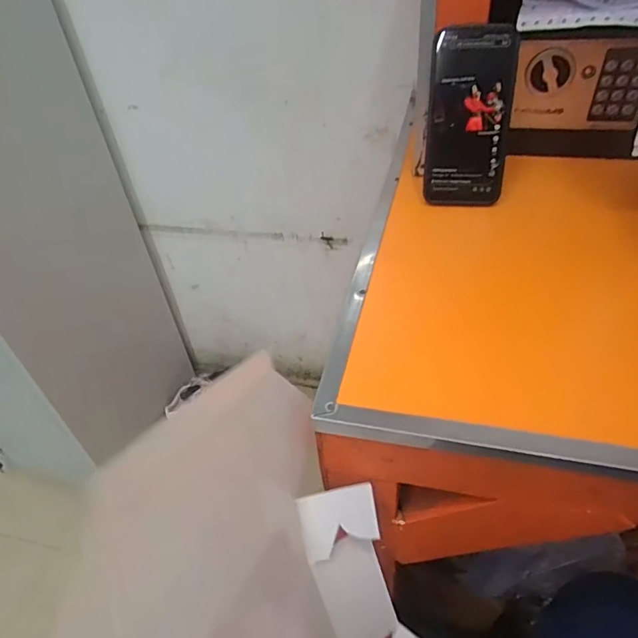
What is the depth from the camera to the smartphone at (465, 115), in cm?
52.1
